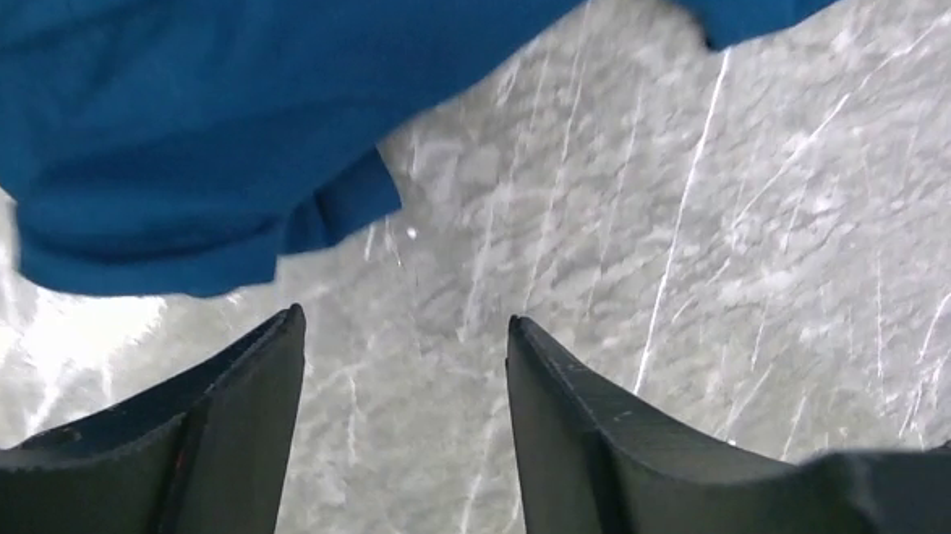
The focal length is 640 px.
The blue cloth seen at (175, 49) lies roughly 13.3 centimeters from the fingertips.
